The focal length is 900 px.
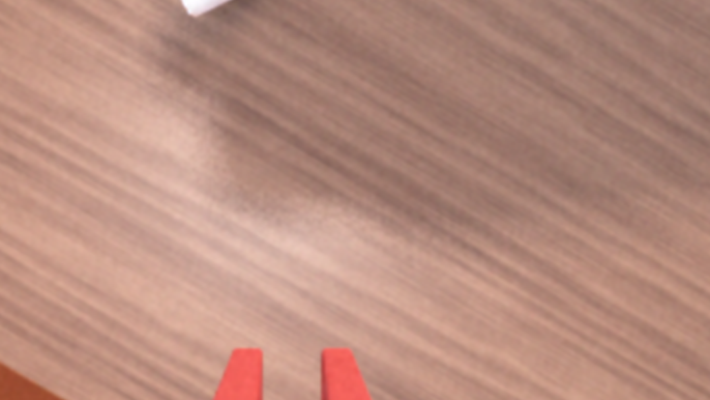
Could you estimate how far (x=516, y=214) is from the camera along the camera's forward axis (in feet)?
1.327

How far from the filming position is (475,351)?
413mm

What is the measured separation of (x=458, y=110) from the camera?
39.7 cm

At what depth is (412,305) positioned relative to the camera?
409 millimetres

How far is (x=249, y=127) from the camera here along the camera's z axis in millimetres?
394

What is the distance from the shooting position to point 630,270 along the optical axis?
0.410 meters

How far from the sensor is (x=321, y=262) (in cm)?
40.4

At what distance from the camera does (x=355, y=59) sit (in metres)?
0.392
